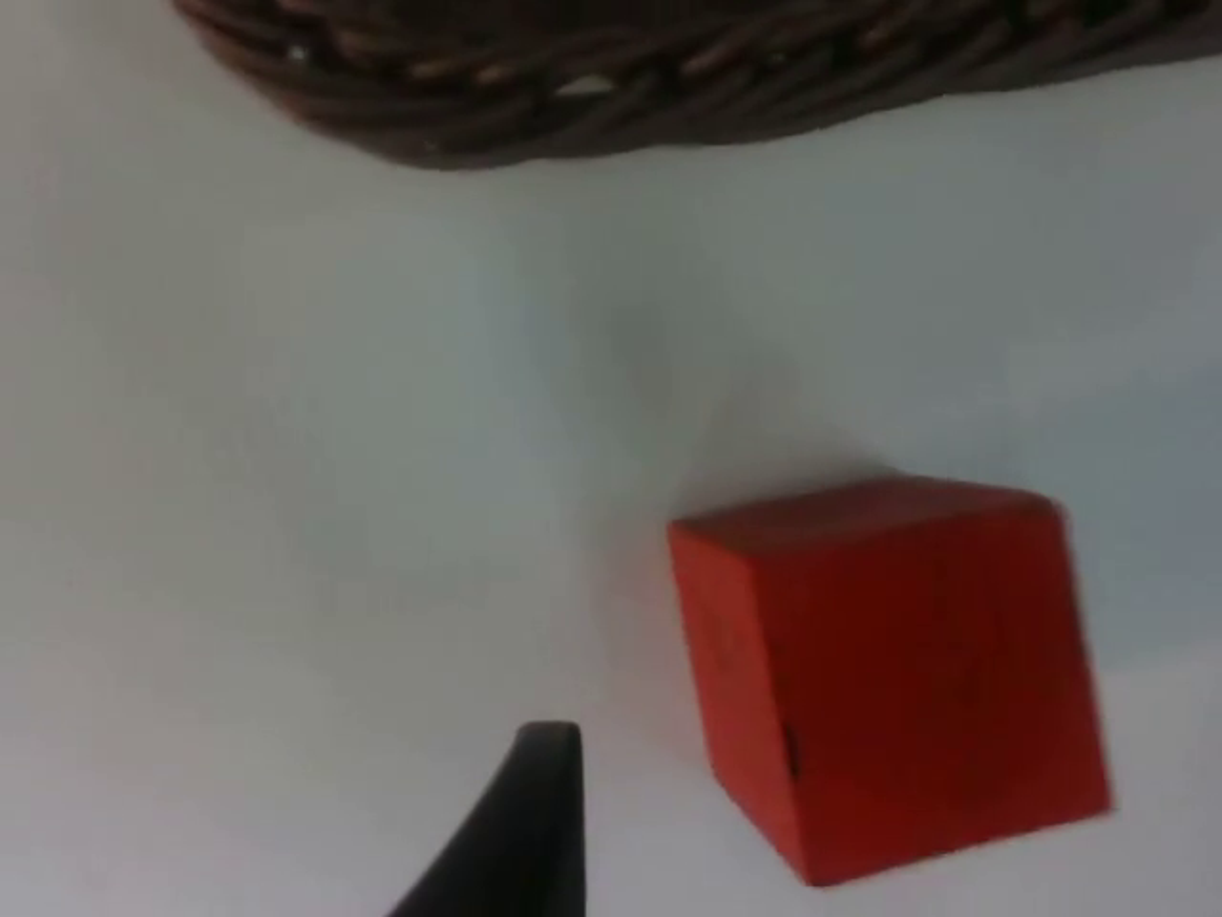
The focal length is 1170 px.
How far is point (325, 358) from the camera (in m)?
0.201
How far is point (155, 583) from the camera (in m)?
0.197
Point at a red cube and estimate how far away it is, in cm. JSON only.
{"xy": [888, 654], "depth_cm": 16.7}
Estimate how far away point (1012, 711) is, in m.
0.170
